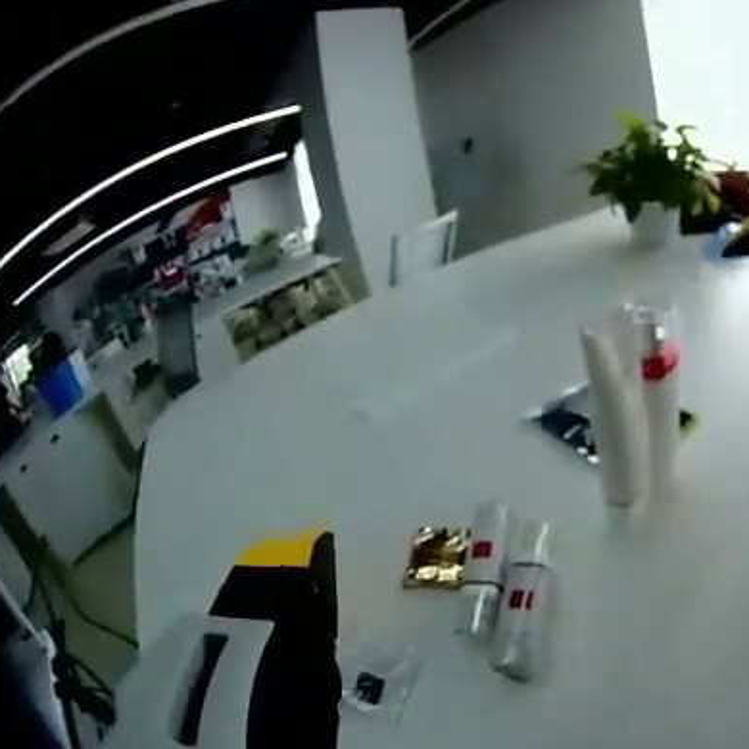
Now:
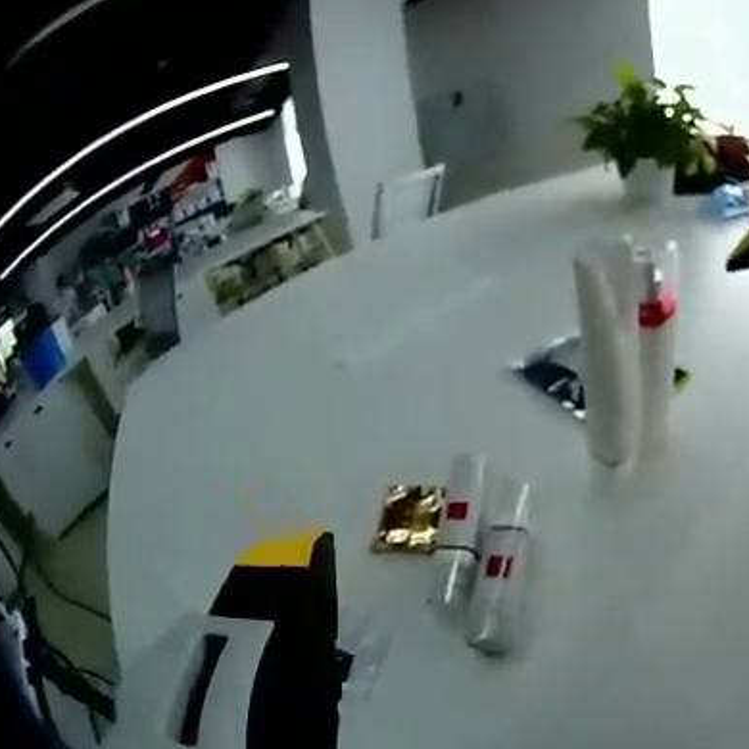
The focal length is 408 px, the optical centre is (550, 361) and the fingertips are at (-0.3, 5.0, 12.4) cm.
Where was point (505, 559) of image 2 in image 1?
[527, 592]
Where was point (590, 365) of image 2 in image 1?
[600, 416]
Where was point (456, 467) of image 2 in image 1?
[479, 513]
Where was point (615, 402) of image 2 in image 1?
[624, 450]
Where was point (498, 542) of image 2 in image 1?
[520, 577]
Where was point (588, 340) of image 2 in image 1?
[597, 396]
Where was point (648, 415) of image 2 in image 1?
[656, 462]
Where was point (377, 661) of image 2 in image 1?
[408, 685]
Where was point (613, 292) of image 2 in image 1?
[618, 358]
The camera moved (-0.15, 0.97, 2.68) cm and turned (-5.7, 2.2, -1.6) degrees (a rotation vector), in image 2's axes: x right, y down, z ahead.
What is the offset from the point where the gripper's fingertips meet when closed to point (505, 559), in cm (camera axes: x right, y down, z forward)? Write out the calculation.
Match in image 1: (527, 592)
Lens distortion: too large to triangulate
Estimated depth ~ 22.6 cm
Right of the camera ~ -2.7 cm
Down from the camera ~ 12.0 cm
From the fingertips = (right, down, depth) - fingertips = (-2.7, 12.0, 22.6) - (-0.3, 5.0, 12.4) = (-2.4, 7.0, 10.2) cm
Between the fingers? no
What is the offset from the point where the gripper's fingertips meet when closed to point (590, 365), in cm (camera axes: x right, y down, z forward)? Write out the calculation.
Match in image 1: (600, 416)
Lens distortion: too large to triangulate
Estimated depth ~ 22.9 cm
Right of the camera = (x - centre x) * depth / focal length = (590 - 550) * 22.9 / 408 = 2.2 cm
Down from the camera = (y - centre y) * depth / focal length = (365 - 361) * 22.9 / 408 = 0.2 cm
From the fingertips = (right, down, depth) - fingertips = (2.2, 0.2, 22.9) - (-0.3, 5.0, 12.4) = (2.5, -4.8, 10.5) cm
Between the fingers? no
